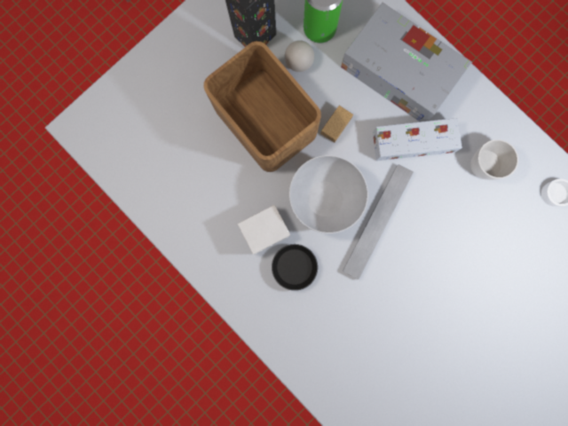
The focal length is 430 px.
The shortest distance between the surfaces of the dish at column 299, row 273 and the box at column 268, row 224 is 1.2 centimetres.
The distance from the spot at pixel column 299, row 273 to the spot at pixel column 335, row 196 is 16.1 centimetres.
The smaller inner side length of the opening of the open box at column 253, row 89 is 11.9 centimetres.
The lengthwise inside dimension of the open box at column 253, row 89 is 16.9 centimetres.
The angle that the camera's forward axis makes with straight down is 6°.
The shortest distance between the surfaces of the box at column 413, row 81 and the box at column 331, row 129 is 7.0 centimetres.
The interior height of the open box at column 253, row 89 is 10.3 centimetres.
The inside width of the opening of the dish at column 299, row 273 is 8.1 centimetres.
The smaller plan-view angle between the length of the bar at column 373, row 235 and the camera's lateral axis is 62°.
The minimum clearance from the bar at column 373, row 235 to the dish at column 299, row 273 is 4.7 centimetres.
